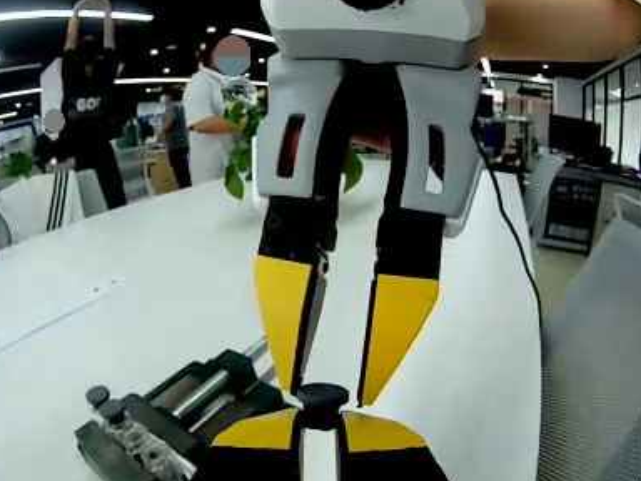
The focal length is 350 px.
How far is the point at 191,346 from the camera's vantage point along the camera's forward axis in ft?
1.19

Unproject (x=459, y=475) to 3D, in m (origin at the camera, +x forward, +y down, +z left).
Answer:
(0.200, 0.167, -0.103)

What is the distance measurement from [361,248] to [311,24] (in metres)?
0.56

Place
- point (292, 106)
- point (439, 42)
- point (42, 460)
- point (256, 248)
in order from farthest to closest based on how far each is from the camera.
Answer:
point (256, 248), point (42, 460), point (292, 106), point (439, 42)

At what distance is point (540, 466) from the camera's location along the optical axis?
0.20m

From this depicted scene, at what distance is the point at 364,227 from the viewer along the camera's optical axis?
76.0 centimetres

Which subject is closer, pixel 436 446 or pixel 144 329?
pixel 436 446

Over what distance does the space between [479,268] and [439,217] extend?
1.650 feet

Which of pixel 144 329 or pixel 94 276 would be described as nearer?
pixel 144 329

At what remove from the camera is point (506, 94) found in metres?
4.73

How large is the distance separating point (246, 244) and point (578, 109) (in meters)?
5.91

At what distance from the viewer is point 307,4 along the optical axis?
96mm

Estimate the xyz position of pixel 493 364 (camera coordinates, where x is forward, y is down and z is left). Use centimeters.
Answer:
(31.9, 12.6, -18.0)

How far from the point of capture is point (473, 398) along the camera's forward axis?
0.28 metres

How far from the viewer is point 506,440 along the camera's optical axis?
22.3 centimetres

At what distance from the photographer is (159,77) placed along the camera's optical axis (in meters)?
4.60

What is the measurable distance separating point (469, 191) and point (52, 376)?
421 millimetres

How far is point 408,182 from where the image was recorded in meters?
0.12

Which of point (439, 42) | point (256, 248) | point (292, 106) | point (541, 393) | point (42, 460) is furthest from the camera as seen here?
point (256, 248)

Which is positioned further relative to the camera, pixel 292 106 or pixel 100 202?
pixel 100 202

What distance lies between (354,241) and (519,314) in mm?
350

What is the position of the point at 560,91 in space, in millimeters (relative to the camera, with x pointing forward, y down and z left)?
(4413, -2491, -3884)

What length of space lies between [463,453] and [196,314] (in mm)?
350
